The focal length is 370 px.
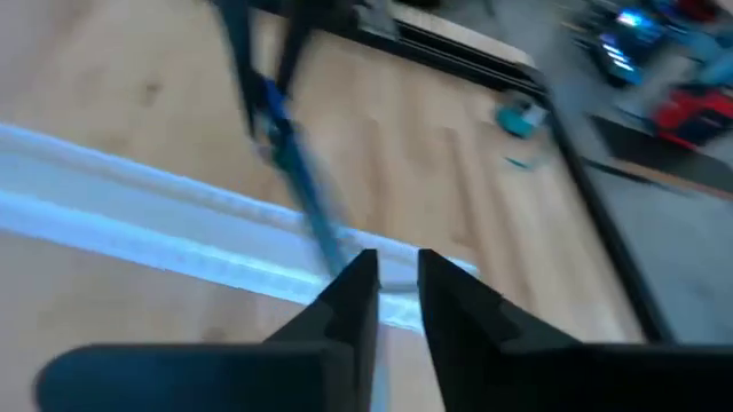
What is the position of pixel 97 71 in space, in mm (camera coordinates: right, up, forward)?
(-244, 125, 336)

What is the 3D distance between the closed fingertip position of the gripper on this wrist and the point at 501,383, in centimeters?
5.4

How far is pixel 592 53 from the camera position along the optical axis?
2.77m

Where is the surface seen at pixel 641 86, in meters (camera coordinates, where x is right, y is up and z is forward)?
(1.852, 0.808, 2.438)

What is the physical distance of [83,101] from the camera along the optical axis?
0.31 metres

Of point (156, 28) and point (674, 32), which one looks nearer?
point (156, 28)

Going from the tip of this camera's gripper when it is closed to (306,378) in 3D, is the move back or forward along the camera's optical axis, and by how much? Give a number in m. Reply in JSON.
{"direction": "back", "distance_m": 0.075}

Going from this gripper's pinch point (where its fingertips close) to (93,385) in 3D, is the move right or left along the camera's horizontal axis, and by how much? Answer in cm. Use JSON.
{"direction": "left", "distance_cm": 3.6}

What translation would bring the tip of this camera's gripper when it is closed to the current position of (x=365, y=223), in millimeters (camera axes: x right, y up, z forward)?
(-9, 3, 240)

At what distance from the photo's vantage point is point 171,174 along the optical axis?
0.30 meters

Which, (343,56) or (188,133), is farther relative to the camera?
(343,56)

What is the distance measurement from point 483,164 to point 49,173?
1.420ft

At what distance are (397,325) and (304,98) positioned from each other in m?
0.27

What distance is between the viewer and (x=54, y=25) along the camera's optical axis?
34.8 cm

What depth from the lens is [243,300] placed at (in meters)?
0.27

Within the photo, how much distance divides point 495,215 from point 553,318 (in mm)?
122

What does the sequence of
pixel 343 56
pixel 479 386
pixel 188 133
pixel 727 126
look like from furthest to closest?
pixel 727 126 → pixel 343 56 → pixel 188 133 → pixel 479 386

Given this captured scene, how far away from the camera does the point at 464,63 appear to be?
0.56 meters

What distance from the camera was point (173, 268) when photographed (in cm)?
26.2

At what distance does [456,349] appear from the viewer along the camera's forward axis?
7.5 centimetres

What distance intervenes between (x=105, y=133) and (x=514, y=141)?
484 mm

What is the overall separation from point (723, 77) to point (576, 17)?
1.19 m

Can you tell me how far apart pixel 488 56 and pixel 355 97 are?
0.945 ft

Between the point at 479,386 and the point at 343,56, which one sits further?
the point at 343,56

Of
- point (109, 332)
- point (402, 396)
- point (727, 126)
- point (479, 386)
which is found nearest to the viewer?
point (479, 386)

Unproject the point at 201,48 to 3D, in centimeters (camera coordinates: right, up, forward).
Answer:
(-17.8, 17.4, 40.3)

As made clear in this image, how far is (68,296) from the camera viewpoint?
23.1 cm
